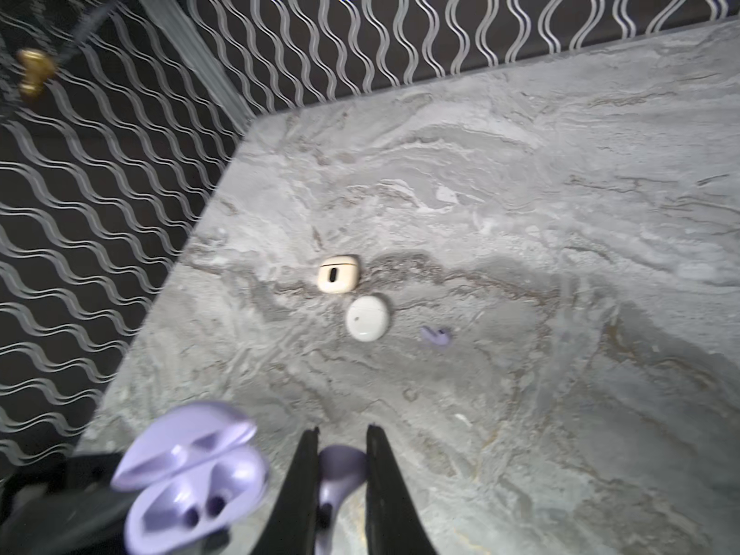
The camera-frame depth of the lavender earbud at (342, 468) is 8.2 cm.
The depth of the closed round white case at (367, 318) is 34.3 cm.
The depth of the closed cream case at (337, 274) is 37.9 cm.
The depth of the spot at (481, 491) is 26.5 cm.
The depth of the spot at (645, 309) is 28.5 cm.
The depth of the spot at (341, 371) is 34.8 cm.
